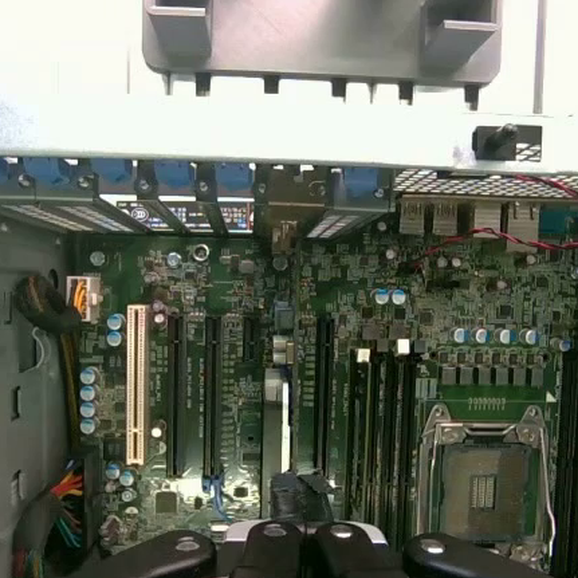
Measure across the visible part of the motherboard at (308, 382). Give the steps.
Actual span: about 27.3 cm
Edge pixels: (81, 374), (562, 393)
Span in pixels = sqrt((562 - 81)^2 + (393 - 374)^2) = 481 px
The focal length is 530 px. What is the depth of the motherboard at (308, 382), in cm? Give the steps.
Depth = focal length * actual span / span in pixels = 530 * 27.3 / 481 = 30.1 cm
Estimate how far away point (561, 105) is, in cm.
31.6
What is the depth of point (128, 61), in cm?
30.3
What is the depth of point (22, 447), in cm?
23.9
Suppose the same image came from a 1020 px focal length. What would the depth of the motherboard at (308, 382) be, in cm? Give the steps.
Depth = focal length * actual span / span in pixels = 1020 * 27.3 / 481 = 57.9 cm
